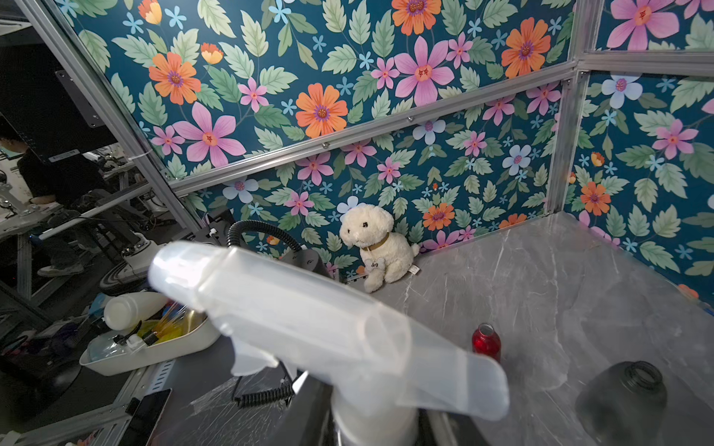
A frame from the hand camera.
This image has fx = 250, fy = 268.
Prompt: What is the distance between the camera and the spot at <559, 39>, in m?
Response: About 0.587 m.

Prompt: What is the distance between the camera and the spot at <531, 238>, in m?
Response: About 0.721 m.

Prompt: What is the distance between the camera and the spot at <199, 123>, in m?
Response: About 0.549 m.

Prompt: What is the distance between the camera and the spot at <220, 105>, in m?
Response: About 0.539 m.

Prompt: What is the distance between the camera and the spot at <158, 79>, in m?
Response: About 0.501 m.

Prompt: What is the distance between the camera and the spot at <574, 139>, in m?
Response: About 0.679 m.

